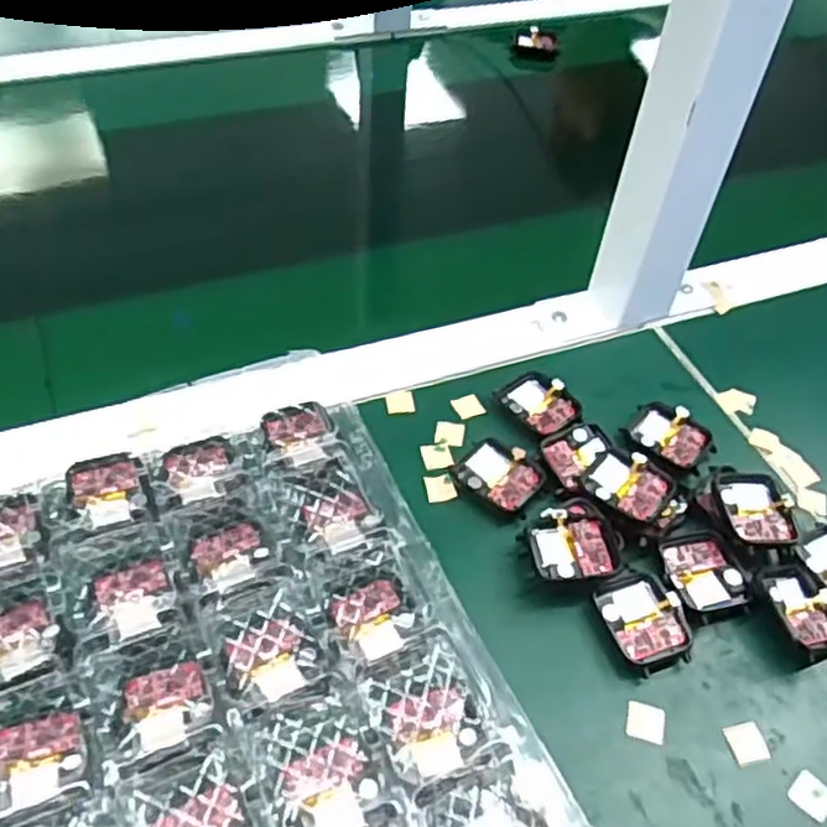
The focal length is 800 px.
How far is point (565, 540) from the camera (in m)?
0.387
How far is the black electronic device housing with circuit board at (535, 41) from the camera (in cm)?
78.7
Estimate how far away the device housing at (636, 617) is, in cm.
37.6
